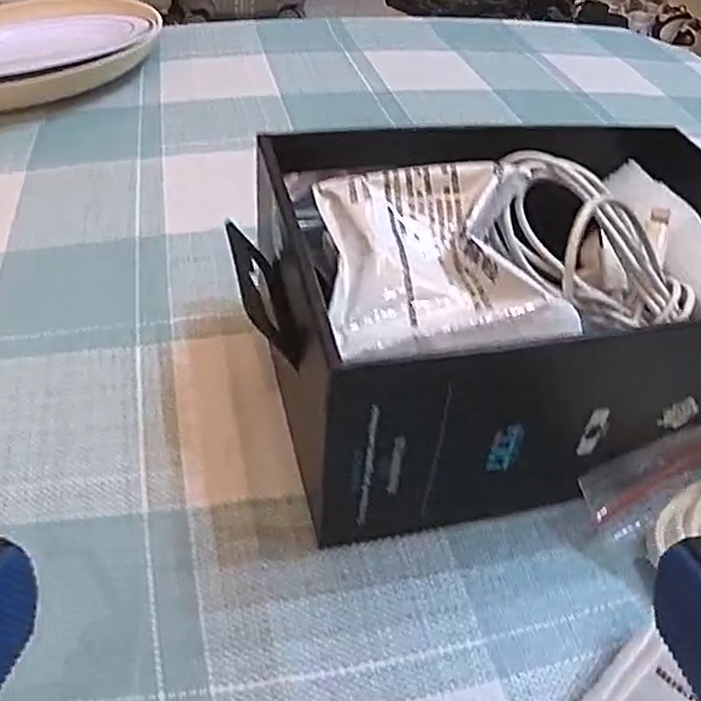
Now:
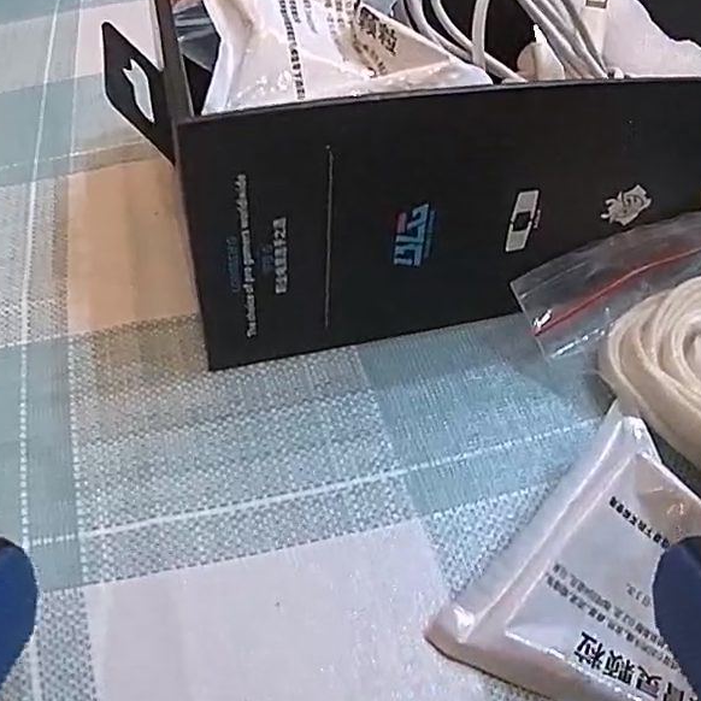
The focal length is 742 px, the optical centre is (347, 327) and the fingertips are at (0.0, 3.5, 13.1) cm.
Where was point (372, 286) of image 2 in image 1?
[465, 485]
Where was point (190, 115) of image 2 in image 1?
[330, 345]
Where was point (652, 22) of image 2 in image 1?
out of view
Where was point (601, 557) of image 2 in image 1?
out of view
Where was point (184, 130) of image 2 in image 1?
[335, 371]
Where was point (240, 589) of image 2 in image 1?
out of view
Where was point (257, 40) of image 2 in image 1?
[373, 259]
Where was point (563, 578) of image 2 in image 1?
out of view
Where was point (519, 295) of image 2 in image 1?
[584, 490]
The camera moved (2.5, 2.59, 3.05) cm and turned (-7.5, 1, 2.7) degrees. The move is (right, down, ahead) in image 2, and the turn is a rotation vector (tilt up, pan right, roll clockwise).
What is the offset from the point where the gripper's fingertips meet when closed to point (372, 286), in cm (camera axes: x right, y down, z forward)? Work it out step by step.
Match in image 1: (465, 485)
Lens distortion: small
Corrected for the turn = (465, 485) rotated by (7.5, -1, -2.7) degrees = (455, 380)
Disparity in y = 380 - 286 = 94 px
Pixels from centre = 380 - 327 = 53 px
Depth = (focal length · move down - pixels from centre · move ahead) / disparity = (742 · 2.59 - 53 · 3.05) / 94 = (1921.78 - 161.65) / 94 = 1760.13 / 94 = 18.7 cm
Right of the camera = (x - centre x) · depth / focal length = (372 - 347) · 18.7 / 742 = 0.6 cm
Down from the camera = (y - centre y) · depth / focal length = (286 - 327) · 18.7 / 742 = -1.0 cm
From the fingertips = (right, down, depth) - fingertips = (0.6, -1.0, 18.7) - (0.0, 3.5, 13.1) = (0.6, -4.5, 5.6) cm
If I closed now, would that point be between the fingertips? no
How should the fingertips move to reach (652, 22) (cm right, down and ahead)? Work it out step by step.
Match in image 1: out of view, so can't triangulate
Estimated depth ≈ 21.2 cm
Right of the camera ≈ 9.9 cm
Down from the camera ≈ -9.9 cm
From the fingertips = (right, down, depth) - fingertips = (9.9, -9.9, 21.2) - (0.0, 3.5, 13.1) = (9.9, -13.4, 8.1) cm
If I closed now, would that point be between the fingertips? no
